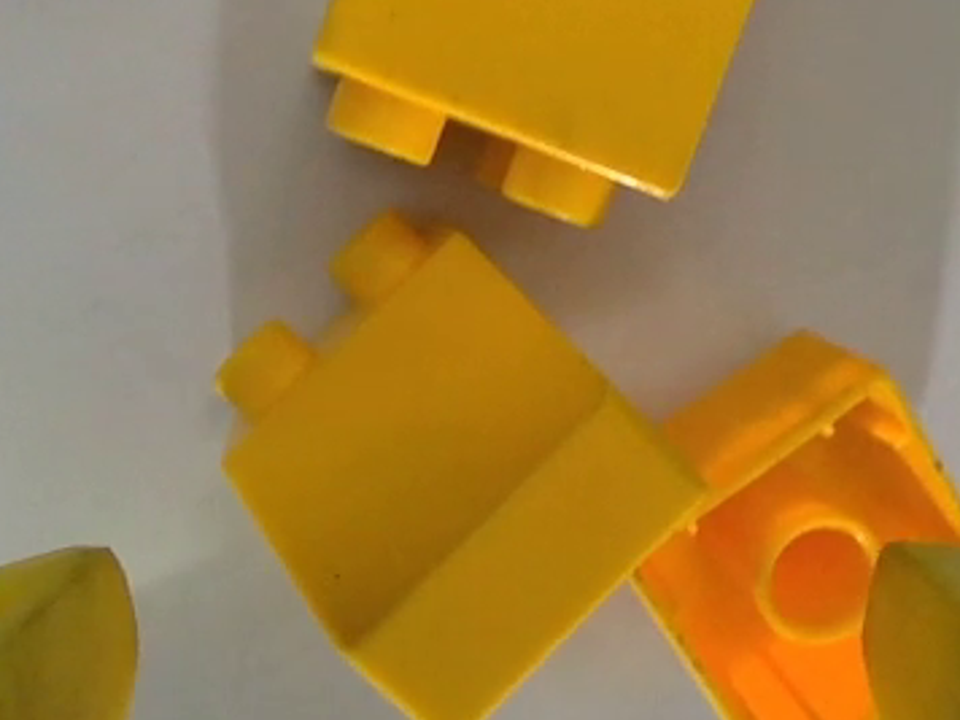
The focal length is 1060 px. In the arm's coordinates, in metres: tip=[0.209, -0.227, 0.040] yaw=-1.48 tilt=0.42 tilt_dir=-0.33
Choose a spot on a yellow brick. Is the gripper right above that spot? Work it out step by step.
Yellow brick: at (446, 475)
Spot straight below the gripper: (499, 600)
Offset right in the picture ≈ -0.005 m
Offset up in the picture ≈ 0.012 m
Picture right, in the arm's axes = (cos(yaw), sin(yaw)) = (cos(-1.48), sin(-1.48)) = (0.091, -0.996)
Picture up, in the arm's axes = (-sin(yaw), cos(yaw)) = (0.996, 0.091)
Move = offset right · picture right + offset up · picture up = -0.005 · (0.091, -0.996) + 0.012 · (0.996, 0.091) = (0.011, 0.006) m
Target = tip + move = (0.209, -0.227) + (0.011, 0.006) = (0.220, -0.221) m
Distance to move = √(0.011² + 0.006²) = 0.013 m
Lined up (within 0.02 m)? 0.013 < 0.02, so yes
